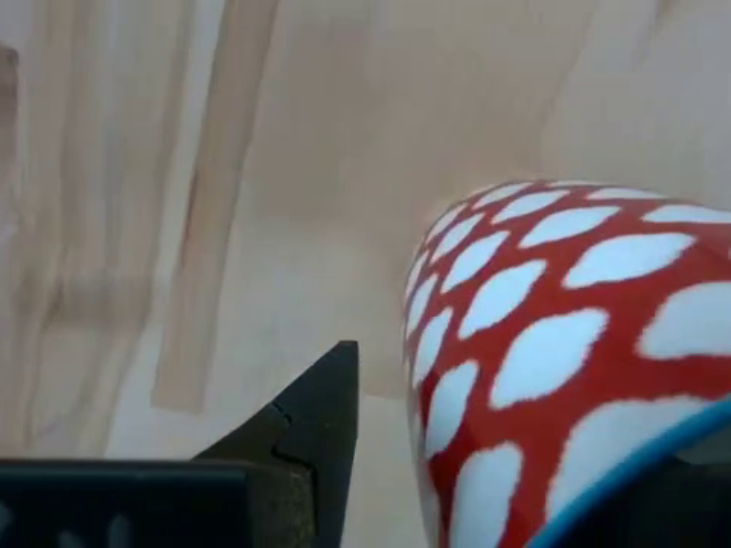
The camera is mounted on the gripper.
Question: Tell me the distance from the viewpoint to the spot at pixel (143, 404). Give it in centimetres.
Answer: approx. 16.0 cm

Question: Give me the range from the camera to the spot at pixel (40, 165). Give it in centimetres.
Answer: approx. 12.8 cm

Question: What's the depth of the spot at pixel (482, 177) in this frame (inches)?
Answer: approx. 5.6 in

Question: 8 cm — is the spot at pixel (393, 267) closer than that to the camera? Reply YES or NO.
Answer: NO

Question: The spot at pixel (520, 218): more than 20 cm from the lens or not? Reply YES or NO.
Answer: NO

